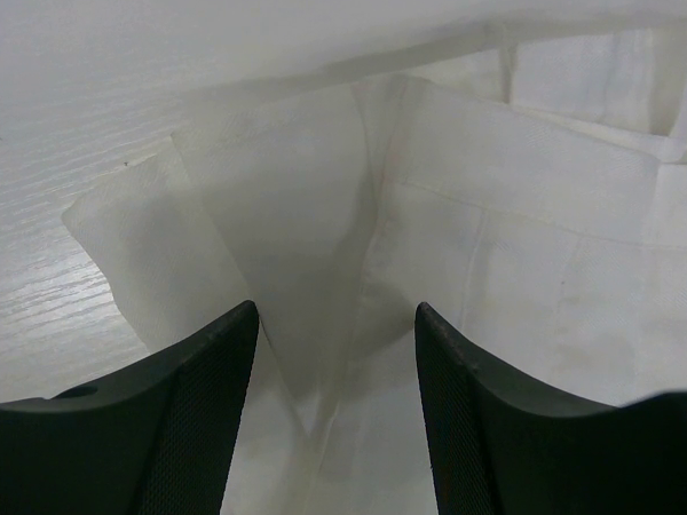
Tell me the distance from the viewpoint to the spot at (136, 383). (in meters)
0.081 meters
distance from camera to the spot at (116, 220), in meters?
0.152 meters
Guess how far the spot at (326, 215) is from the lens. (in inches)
6.3 inches
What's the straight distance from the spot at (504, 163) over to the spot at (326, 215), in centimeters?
7.0 centimeters
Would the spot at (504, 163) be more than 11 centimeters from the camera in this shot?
yes
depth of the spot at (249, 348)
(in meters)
0.137 meters
